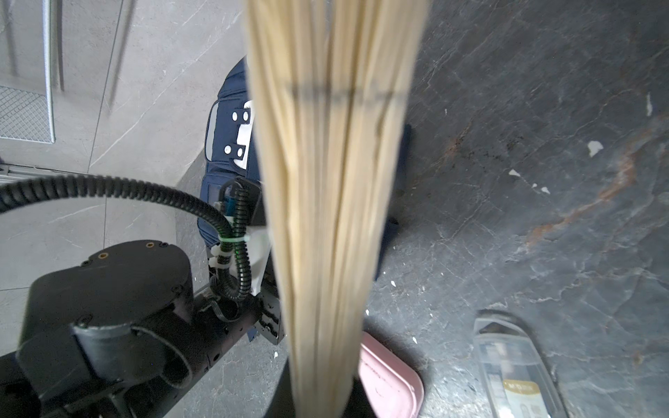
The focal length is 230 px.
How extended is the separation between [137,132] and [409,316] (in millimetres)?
734

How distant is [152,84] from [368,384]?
64.0 cm

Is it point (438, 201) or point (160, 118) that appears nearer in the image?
point (438, 201)

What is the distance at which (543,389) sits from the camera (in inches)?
6.84

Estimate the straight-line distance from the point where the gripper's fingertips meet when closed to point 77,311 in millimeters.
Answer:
125

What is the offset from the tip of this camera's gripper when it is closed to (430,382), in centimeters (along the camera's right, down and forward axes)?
(11.1, 11.4, 14.2)

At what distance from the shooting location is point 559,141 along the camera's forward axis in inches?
7.31

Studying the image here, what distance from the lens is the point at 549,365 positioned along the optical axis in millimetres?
181

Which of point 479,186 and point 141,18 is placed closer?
point 479,186

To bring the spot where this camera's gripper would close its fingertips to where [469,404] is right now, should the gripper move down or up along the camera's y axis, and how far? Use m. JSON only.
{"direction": "down", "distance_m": 0.117}

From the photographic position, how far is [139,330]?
12.1cm

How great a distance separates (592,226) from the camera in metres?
0.171

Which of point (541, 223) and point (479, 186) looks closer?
point (541, 223)

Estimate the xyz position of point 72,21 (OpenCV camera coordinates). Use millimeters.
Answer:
(-401, -286, 378)

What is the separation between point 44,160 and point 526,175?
3.350 ft

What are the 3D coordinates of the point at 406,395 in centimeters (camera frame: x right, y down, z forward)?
(8.4, 17.1, 22.8)

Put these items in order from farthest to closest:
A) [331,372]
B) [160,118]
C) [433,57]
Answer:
1. [160,118]
2. [433,57]
3. [331,372]

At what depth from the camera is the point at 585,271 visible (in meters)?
0.172

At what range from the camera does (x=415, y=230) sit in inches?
10.09

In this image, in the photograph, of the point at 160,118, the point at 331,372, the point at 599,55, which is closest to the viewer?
the point at 331,372

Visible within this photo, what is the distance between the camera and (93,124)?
0.562 m

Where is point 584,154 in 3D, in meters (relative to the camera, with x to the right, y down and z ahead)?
(0.199, -0.039, 0.176)

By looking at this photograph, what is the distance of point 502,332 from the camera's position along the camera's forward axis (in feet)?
0.659

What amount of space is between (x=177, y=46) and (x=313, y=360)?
1.846 feet

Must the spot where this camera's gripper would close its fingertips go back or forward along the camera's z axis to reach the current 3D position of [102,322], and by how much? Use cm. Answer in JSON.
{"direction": "forward", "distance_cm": 2.3}

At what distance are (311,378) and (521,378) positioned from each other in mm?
212

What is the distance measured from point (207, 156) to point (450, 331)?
1.651 feet
